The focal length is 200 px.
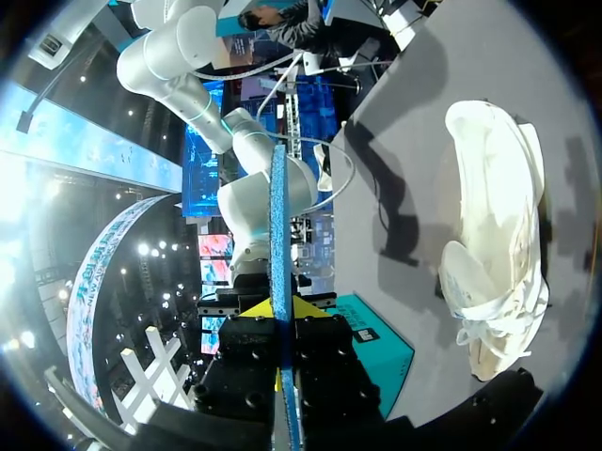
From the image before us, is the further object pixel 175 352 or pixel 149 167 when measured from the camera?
pixel 175 352

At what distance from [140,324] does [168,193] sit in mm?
3847

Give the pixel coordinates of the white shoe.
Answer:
(499, 243)

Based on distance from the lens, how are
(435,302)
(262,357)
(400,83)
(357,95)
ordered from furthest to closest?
(357,95)
(400,83)
(435,302)
(262,357)

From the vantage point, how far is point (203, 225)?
19.748ft

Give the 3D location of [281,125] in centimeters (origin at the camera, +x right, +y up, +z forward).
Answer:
(-16.0, 128.6, 235.0)

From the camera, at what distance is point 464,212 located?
12.8cm

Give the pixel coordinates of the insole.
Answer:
(280, 236)

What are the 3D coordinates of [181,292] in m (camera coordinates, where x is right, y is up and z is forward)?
(-3.619, -2.177, 5.381)

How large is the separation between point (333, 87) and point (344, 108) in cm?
33.4

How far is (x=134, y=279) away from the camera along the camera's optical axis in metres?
3.621

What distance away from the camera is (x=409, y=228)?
0.349 m

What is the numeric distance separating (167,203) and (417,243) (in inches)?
248.98

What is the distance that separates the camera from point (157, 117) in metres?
4.096

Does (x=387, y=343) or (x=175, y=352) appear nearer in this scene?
(x=387, y=343)

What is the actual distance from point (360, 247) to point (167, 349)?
603.8cm

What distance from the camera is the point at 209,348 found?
17.633 ft

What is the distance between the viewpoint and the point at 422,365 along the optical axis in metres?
0.249

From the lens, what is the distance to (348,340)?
0.072 meters
